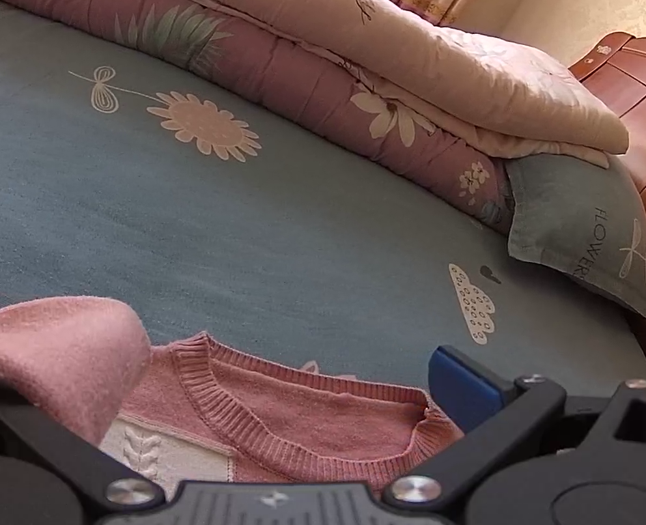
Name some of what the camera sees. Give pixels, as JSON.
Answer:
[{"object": "pink sleeve", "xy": [32, 349]}]

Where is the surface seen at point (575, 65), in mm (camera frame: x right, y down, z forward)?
(871, -642, 1384)

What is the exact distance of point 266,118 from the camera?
0.68 metres

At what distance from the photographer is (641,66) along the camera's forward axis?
1142 millimetres

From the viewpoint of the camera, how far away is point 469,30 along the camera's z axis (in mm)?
2083

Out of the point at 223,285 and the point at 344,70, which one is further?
the point at 344,70

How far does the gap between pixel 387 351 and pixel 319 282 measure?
91 millimetres

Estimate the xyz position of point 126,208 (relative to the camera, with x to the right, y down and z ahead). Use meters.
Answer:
(-0.168, -0.045, 0.393)

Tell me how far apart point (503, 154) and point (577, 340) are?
13.61 inches

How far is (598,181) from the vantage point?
76.6cm

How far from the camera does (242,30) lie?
64.8 centimetres

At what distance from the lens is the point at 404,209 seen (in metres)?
0.69

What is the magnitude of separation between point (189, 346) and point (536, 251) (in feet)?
1.90

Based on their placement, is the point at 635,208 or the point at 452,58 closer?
the point at 452,58

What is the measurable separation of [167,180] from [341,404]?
26.6 cm

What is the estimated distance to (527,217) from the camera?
2.419ft

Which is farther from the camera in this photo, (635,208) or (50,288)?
(635,208)

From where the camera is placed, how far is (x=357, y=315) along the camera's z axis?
1.492 ft
